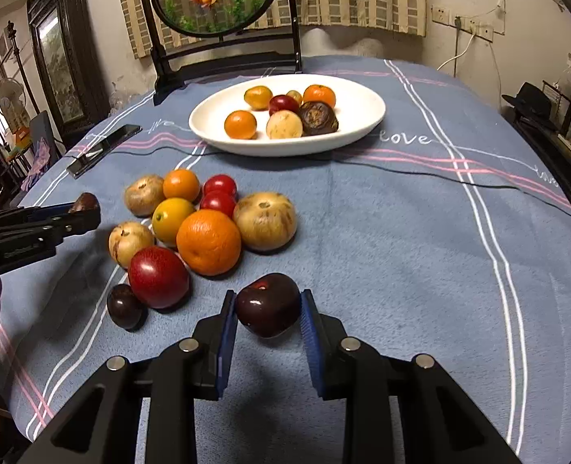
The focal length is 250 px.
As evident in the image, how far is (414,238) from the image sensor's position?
17.2 centimetres

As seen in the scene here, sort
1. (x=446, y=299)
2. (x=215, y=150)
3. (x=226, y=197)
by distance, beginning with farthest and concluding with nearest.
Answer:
1. (x=215, y=150)
2. (x=226, y=197)
3. (x=446, y=299)

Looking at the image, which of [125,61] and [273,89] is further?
[125,61]

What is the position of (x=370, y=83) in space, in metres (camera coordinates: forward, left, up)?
(0.393, -0.164, 0.279)

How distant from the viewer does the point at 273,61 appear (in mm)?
469

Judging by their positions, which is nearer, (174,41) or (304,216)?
(304,216)

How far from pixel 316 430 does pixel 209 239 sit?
126mm

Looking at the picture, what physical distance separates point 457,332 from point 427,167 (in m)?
0.17

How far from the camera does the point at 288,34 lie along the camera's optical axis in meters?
0.42

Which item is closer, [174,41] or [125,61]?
[174,41]

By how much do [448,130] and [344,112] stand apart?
150 mm

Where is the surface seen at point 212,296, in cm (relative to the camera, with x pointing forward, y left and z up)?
(15.8, 4.8, -4.3)

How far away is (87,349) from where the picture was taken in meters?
0.13

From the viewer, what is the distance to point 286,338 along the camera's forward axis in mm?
135

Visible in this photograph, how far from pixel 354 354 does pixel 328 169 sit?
19.1 centimetres

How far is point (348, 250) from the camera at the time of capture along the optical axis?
171mm

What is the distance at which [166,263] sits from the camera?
0.461ft

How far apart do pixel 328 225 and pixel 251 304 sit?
103 mm

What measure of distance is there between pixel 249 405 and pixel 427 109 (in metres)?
0.42

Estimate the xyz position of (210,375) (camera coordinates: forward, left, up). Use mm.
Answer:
(64, 22, -44)

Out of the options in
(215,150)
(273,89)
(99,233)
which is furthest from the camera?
(273,89)

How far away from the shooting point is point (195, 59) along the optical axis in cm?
102.4

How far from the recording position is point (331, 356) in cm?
7.3
